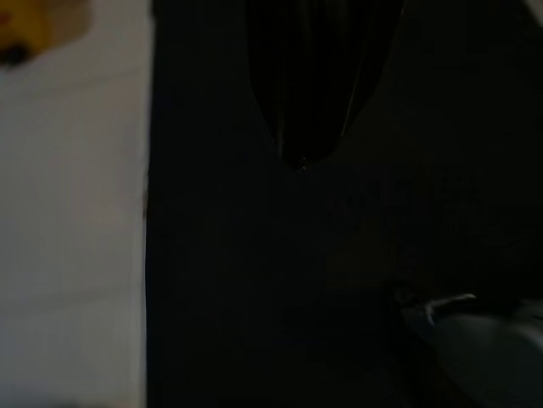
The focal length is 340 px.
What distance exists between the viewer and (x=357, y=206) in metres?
0.824

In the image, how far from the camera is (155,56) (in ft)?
3.926

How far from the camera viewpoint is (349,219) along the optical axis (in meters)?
0.809

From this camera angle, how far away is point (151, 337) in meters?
0.798
